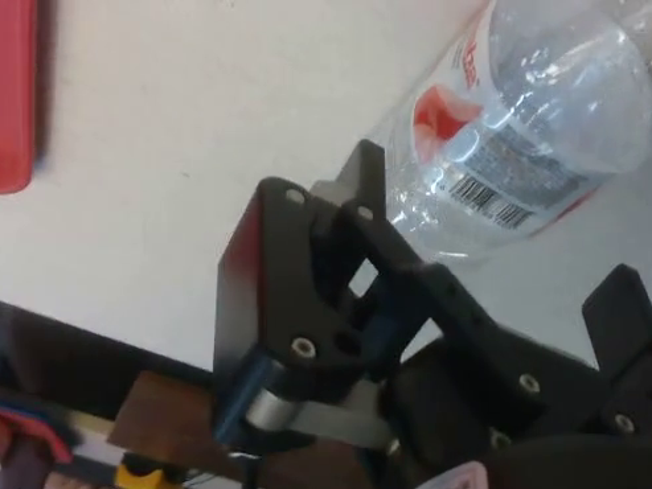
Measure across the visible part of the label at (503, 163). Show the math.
Actual size ≈ 6.4 cm
Opposite edges: (442, 60), (541, 227)
Apparent size = sqrt((541 - 442)^2 + (227 - 60)^2) = 194 px
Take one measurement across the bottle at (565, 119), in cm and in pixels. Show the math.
Actual size ≈ 6.5 cm
Opposite edges: (471, 25), (618, 172)
Apparent size = sqrt((618 - 471)^2 + (172 - 25)^2) = 208 px
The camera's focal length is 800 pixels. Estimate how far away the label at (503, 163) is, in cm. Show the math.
Distance from the camera = focal length * actual size / apparent size = 800 * 6.4 / 194 = 26.4 cm
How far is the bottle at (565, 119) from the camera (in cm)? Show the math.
Distance from the camera = focal length * actual size / apparent size = 800 * 6.5 / 208 = 25.0 cm
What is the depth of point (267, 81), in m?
0.33
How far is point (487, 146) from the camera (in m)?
0.25
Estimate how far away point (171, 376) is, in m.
0.87
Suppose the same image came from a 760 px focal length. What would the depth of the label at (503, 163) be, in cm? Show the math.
Distance from the camera = focal length * actual size / apparent size = 760 * 6.4 / 194 = 25.1 cm
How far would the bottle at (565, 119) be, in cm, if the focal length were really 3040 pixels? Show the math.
Distance from the camera = focal length * actual size / apparent size = 3040 * 6.5 / 208 = 95.0 cm
